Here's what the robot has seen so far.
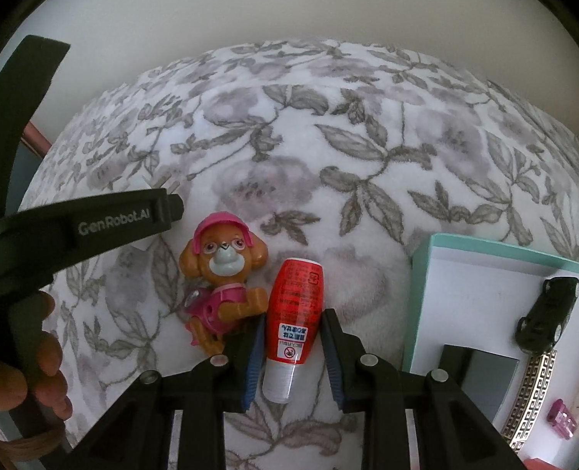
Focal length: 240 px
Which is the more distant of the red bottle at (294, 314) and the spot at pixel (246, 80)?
spot at pixel (246, 80)
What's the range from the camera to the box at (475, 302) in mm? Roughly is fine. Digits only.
105
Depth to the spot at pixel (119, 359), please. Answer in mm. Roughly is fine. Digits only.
128
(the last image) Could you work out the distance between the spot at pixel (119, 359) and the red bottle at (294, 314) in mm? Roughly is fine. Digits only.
148
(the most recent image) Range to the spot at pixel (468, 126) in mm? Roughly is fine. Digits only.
147
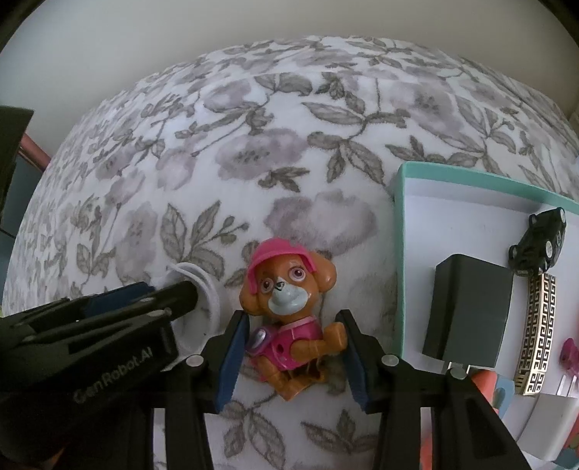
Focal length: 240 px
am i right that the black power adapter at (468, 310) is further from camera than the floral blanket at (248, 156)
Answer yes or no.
No
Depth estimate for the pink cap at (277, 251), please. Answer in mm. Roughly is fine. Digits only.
108
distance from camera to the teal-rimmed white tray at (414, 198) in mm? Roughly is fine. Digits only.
137
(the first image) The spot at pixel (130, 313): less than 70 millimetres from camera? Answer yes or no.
No
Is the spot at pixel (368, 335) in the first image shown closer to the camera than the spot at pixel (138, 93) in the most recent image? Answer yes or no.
Yes
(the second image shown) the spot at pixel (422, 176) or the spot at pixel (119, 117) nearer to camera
spot at pixel (422, 176)
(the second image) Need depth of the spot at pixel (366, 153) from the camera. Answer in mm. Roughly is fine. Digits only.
162
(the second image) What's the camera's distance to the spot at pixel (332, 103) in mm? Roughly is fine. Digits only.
193
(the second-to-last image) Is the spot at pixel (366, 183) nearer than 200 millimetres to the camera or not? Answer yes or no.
Yes
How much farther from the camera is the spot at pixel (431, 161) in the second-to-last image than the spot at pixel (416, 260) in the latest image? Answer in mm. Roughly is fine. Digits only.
27
